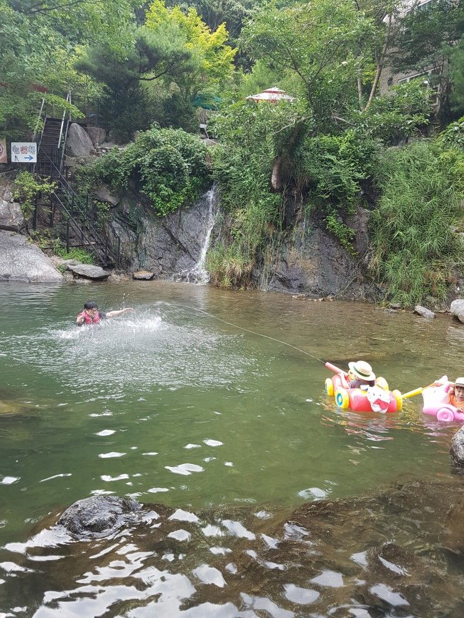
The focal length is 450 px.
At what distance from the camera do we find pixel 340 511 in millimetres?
3250

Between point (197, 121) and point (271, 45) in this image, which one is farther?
point (197, 121)

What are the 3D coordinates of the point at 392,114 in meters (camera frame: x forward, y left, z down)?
(14.42, -5.11, -6.20)

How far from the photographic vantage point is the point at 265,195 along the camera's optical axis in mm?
15969

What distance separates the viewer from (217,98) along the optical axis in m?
27.6

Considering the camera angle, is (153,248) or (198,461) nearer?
(198,461)

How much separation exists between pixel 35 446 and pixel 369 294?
11884mm

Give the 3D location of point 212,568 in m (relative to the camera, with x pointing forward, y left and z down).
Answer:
(2.66, 0.12, 1.52)

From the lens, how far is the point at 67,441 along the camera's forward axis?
4.23 meters

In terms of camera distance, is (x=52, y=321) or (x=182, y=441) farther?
(x=52, y=321)

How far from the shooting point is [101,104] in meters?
23.7

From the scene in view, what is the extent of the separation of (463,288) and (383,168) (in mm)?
5076

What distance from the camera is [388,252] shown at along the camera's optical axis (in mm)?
14117

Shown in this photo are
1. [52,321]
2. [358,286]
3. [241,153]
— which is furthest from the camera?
[241,153]

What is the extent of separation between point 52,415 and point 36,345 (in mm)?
3088

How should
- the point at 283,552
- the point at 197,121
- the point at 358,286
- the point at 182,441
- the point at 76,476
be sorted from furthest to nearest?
the point at 197,121, the point at 358,286, the point at 182,441, the point at 76,476, the point at 283,552

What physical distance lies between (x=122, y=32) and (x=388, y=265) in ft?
43.8

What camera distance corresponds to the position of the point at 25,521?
9.97 feet

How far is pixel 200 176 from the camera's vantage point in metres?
18.7

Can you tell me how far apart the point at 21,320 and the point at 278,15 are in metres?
11.2

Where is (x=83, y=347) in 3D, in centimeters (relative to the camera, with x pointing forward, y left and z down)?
(756, 247, 64)

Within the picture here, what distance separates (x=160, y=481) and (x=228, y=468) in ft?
1.92

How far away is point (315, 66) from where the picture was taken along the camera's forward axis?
46.8ft
